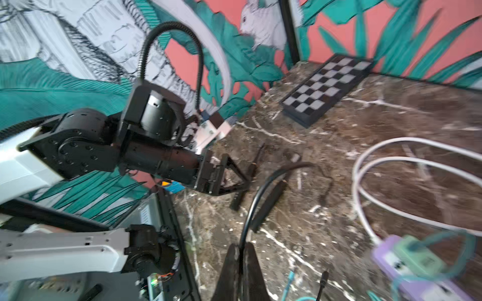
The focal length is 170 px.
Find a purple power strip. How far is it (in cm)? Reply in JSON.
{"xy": [420, 291], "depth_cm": 22.7}
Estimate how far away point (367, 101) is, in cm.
45.0
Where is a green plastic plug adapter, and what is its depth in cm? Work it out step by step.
Position in the image: (415, 255)
Opposite edges: (409, 268), (427, 248)
Size in the image = sqrt((427 - 409)^2 + (268 - 248)^2) = 27 px
Physical size: about 3.4 cm
Distance = focal length * physical size / size in the image = 170 * 3.4 / 27 = 21.4 cm
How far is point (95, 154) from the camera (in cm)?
20.3
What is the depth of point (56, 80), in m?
0.409
